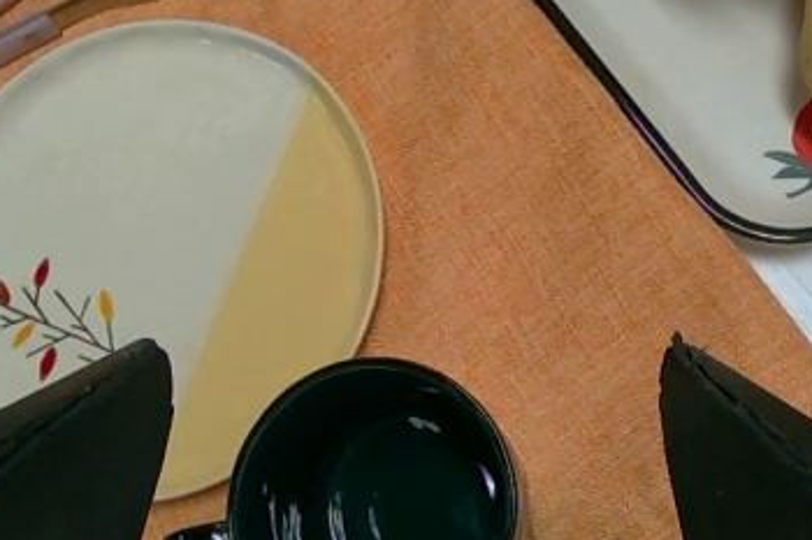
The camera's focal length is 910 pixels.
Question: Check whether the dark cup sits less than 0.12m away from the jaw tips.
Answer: No.

